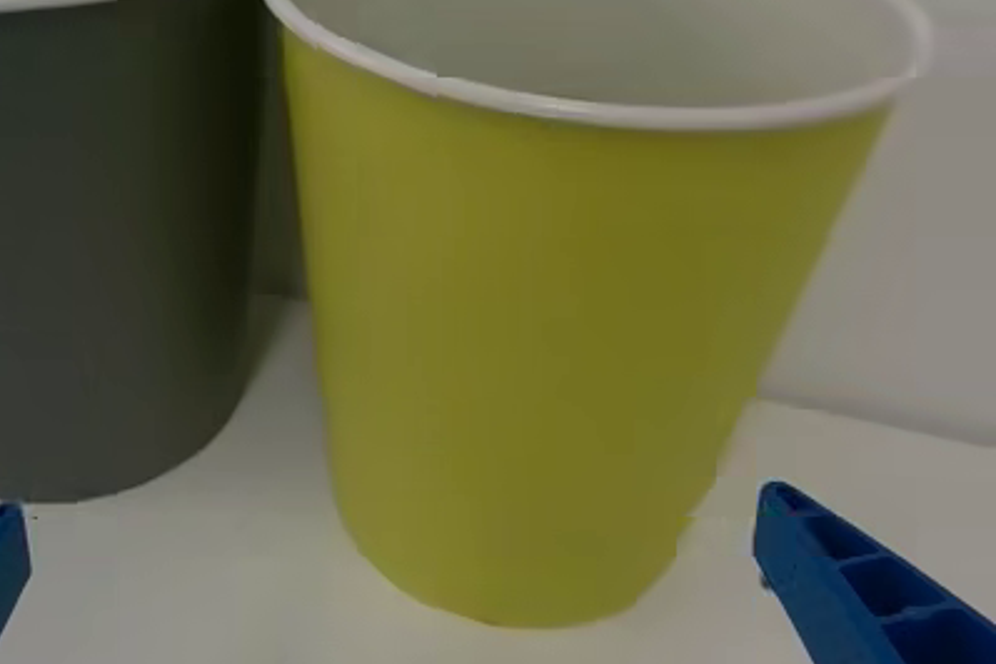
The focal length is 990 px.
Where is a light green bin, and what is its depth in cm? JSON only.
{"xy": [572, 313], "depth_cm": 27.2}
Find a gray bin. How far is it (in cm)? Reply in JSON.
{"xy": [36, 190], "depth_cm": 31.6}
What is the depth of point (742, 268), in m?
0.27
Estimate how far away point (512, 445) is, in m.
0.31
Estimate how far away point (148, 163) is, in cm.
33.2
